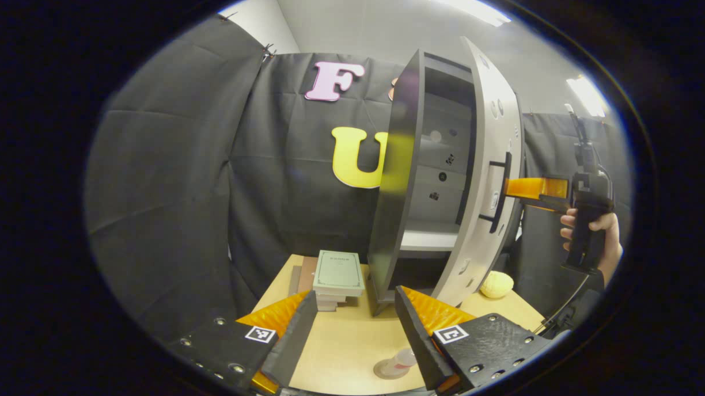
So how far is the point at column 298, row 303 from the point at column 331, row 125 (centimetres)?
Approximately 91 centimetres.
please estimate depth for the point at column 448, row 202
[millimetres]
Approximately 750 millimetres.
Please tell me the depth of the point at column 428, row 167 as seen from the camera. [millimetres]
Approximately 720 millimetres.
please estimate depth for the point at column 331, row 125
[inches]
Approximately 34 inches.
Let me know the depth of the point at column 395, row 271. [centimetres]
Approximately 66 centimetres.
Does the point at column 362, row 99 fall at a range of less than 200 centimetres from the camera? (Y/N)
Y.
